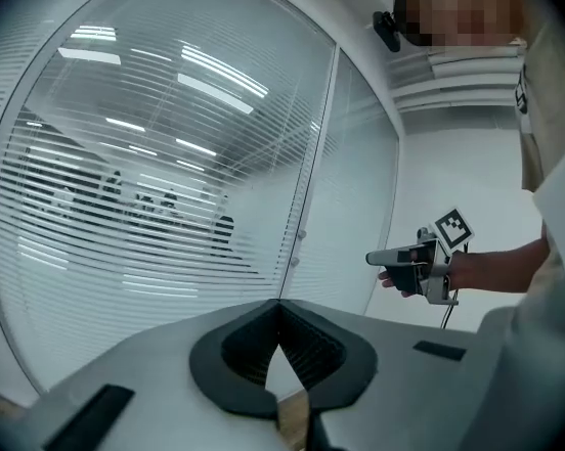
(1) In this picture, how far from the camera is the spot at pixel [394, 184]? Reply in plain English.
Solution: Roughly 1.378 m.
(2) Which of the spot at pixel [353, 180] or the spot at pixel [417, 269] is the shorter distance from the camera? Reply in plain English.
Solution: I'd say the spot at pixel [417, 269].
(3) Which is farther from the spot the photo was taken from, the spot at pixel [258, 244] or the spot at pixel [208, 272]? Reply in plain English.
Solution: Farther: the spot at pixel [258, 244]
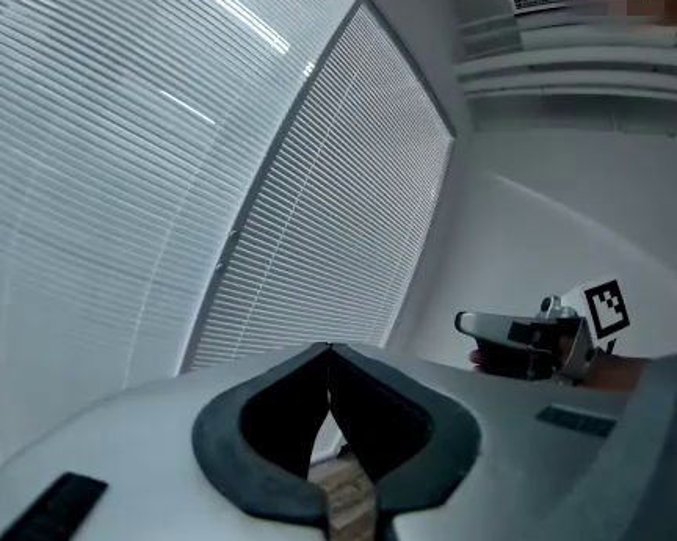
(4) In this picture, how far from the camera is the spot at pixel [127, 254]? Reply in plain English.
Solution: Roughly 0.492 m.
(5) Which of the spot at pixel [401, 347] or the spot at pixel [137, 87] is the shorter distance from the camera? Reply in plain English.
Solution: I'd say the spot at pixel [137, 87].
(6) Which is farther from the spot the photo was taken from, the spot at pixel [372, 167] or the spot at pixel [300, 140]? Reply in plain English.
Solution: Farther: the spot at pixel [372, 167]
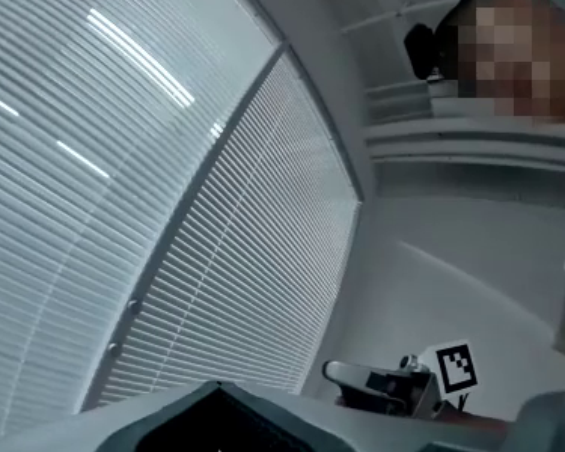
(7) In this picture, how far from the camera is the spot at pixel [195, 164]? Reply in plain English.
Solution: Roughly 0.565 m.
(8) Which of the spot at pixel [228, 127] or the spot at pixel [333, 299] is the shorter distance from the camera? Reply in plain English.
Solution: I'd say the spot at pixel [228, 127].
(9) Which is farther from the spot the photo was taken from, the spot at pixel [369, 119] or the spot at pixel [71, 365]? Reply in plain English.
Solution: Farther: the spot at pixel [369, 119]
